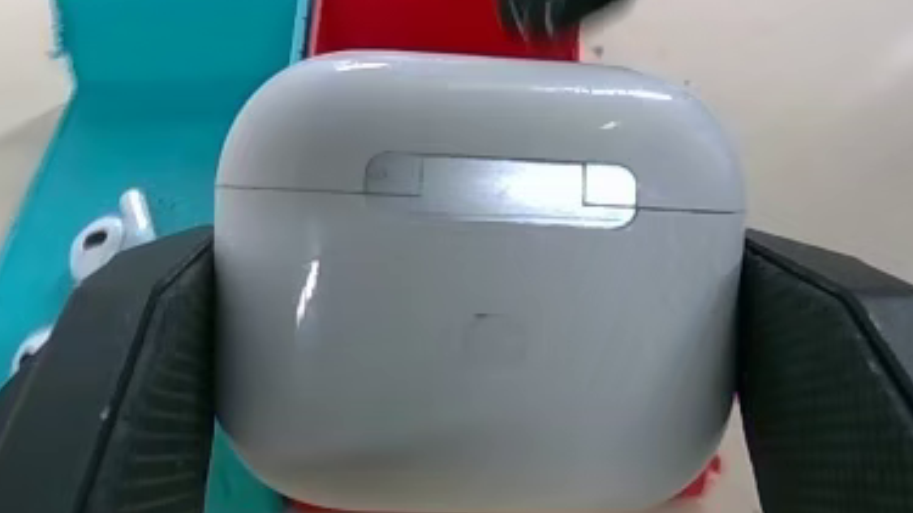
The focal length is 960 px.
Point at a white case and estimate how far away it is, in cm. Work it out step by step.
Location: (475, 256)
Opposite edges: (217, 275), (733, 296)
Apparent size = √((733 − 217)² + (296 − 275)²) = 516 px
Physical size ≈ 4.9 cm
Depth = focal length × physical size / apparent size = 960 × 4.9 / 516 = 9.1 cm
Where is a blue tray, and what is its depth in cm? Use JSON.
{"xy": [130, 61], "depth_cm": 28.8}
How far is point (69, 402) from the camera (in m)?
0.067
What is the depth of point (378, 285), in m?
0.088
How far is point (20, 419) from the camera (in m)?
0.065
